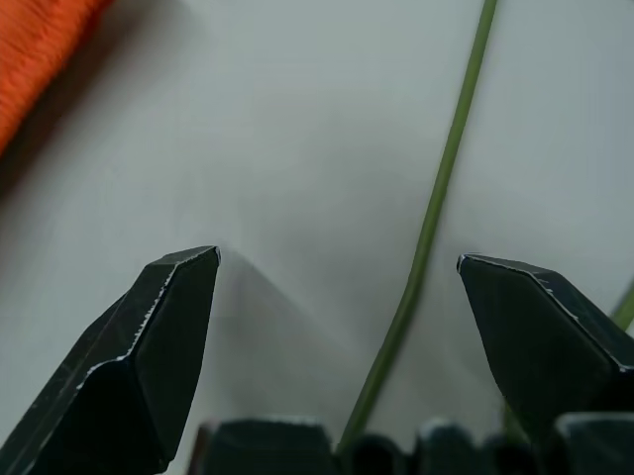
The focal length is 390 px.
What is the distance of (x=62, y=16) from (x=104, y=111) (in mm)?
27

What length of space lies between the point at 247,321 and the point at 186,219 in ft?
0.115

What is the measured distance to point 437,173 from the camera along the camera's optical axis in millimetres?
117

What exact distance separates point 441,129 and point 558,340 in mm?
75

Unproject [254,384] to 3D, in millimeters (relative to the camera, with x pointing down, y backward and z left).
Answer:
(38, -100, 15)

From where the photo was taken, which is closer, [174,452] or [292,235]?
[174,452]

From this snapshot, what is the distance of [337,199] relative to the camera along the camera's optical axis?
0.375ft

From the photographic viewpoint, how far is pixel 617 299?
0.107 m

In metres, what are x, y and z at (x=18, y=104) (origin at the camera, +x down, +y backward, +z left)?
(-0.038, -0.112, 0.085)

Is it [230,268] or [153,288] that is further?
[230,268]

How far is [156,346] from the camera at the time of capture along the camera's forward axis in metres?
0.062

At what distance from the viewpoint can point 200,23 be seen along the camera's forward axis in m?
0.129

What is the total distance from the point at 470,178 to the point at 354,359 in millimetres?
63

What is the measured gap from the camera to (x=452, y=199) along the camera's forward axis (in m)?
0.114

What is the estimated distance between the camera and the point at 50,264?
0.109 m

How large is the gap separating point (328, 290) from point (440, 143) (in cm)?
5.6

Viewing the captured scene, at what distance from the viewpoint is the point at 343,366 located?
0.102m

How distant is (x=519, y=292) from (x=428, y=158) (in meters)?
0.055

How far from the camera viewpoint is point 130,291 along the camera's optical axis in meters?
0.068

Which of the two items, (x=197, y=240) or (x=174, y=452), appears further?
(x=197, y=240)

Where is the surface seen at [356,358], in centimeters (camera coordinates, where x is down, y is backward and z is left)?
(3.2, -10.2, -1.1)
